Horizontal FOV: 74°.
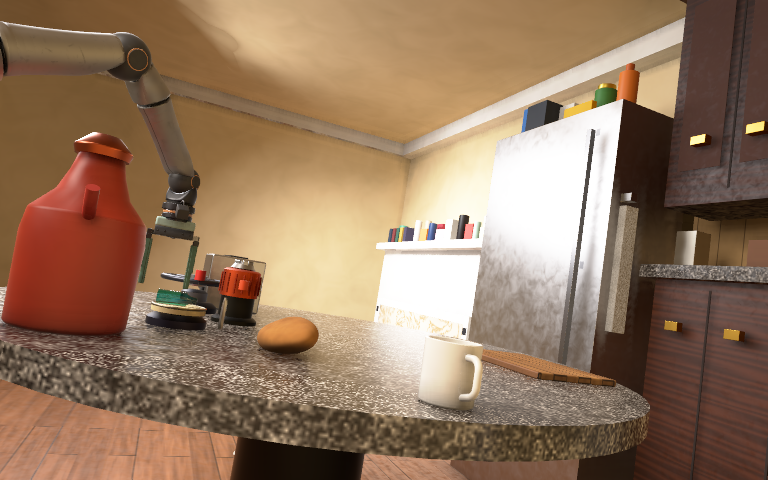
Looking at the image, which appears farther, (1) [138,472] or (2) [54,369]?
(1) [138,472]

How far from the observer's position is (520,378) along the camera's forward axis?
1.209 m

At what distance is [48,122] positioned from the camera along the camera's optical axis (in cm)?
500.2

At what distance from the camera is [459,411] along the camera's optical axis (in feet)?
2.442

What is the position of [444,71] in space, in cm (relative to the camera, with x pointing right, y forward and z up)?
(49.5, 418.4, 137.8)

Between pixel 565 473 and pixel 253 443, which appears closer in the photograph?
pixel 253 443

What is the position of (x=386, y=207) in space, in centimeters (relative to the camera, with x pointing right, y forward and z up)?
(3.1, 639.4, 40.6)

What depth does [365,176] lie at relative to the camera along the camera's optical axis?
629.3cm

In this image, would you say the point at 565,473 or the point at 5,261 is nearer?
the point at 565,473

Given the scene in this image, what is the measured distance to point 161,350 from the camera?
0.838 metres

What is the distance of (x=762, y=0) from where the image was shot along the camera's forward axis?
2.161 meters

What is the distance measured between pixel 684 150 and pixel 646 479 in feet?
4.893

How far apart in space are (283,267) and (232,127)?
1.663 meters

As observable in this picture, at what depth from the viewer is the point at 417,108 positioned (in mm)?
5123

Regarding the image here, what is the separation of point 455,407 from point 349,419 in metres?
0.177

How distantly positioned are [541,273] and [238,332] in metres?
1.977

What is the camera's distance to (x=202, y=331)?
113.2cm

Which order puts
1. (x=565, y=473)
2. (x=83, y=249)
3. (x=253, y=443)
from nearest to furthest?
(x=83, y=249)
(x=253, y=443)
(x=565, y=473)

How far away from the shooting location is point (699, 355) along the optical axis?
2140 millimetres

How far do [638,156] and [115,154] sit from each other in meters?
2.366

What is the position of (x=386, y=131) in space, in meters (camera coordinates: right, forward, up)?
(0.030, 6.041, 1.281)

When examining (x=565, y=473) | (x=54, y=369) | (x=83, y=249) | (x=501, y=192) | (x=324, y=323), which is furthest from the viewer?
(x=501, y=192)

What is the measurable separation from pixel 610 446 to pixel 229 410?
61.3cm
